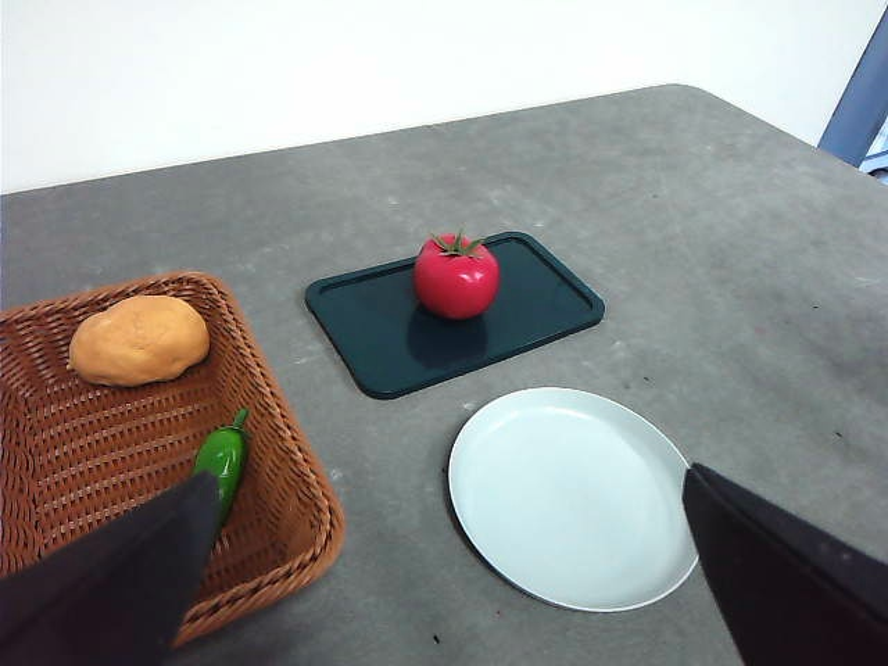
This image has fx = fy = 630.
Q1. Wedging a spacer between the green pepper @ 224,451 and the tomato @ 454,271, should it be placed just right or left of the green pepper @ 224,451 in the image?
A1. right

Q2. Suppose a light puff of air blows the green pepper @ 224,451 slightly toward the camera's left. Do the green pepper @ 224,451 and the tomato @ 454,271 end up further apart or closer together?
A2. further apart

